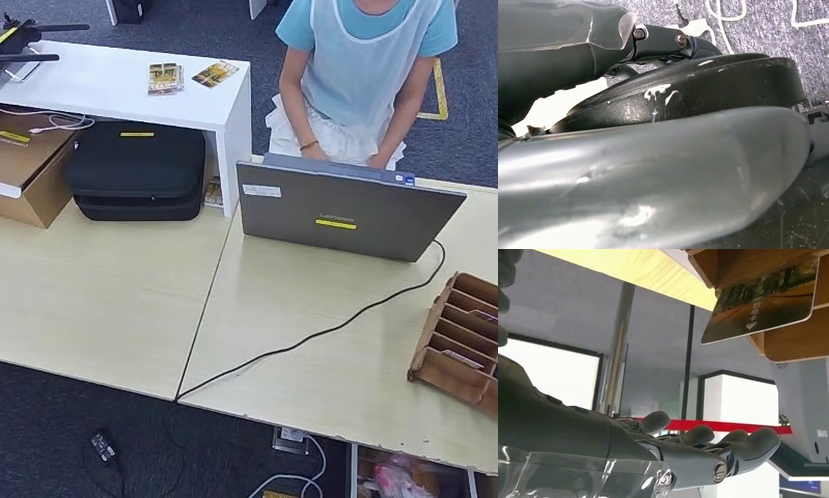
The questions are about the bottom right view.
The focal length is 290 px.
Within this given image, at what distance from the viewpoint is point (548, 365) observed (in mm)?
2984

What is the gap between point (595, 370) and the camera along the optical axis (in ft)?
10.305

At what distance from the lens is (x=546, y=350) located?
118.34 inches

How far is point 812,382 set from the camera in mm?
1300

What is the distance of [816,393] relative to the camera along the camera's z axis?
1.292m

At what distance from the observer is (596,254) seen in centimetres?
32.4
